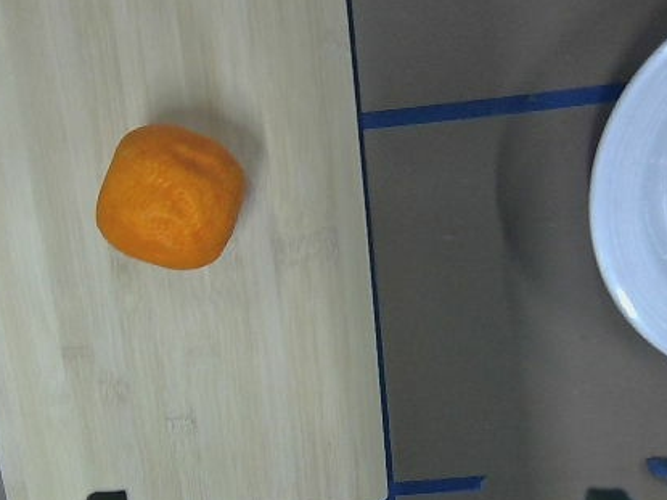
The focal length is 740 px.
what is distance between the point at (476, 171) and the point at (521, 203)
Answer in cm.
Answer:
3.3 cm
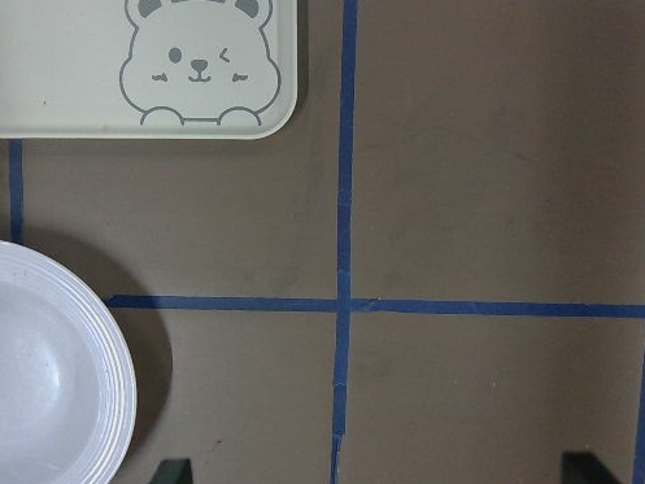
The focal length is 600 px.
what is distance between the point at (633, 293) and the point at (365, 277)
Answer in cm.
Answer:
20.5 cm
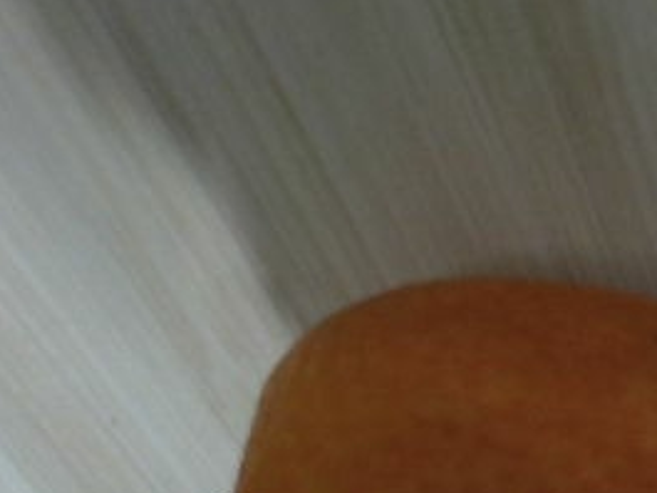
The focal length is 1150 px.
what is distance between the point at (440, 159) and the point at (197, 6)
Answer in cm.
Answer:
4.1 cm
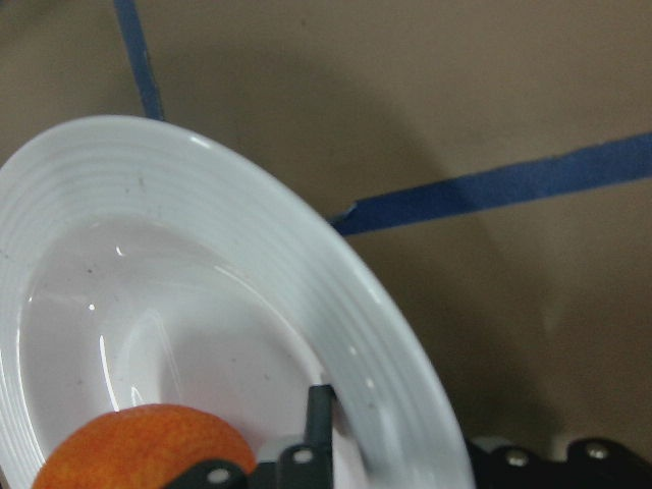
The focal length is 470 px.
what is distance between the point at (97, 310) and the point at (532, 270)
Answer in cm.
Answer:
16.2 cm
